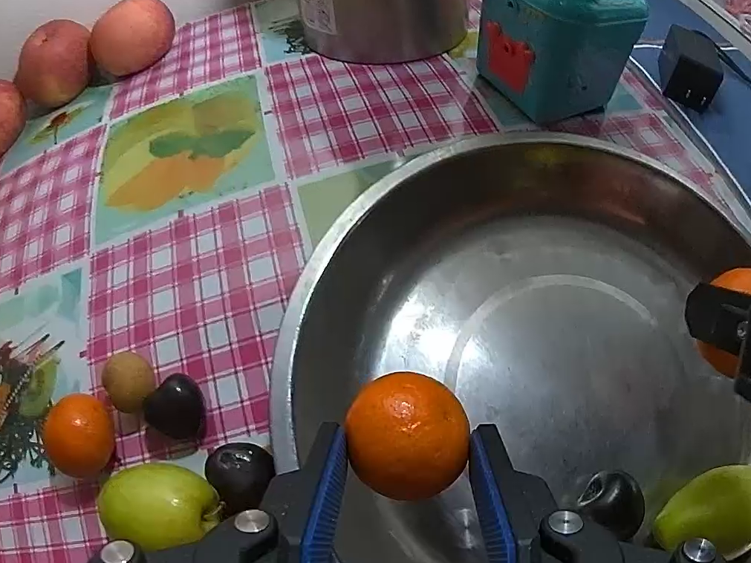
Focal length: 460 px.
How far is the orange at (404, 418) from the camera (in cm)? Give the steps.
Real span ≈ 3.5 cm
Edges: (397, 372), (418, 499)
Apparent span = √((418 - 397)² + (499 - 372)²) = 129 px
Depth = focal length × real span / apparent span = 460 × 3.5 / 129 = 12.5 cm
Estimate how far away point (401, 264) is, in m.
0.197
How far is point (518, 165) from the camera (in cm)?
20.2
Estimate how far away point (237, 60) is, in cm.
29.0
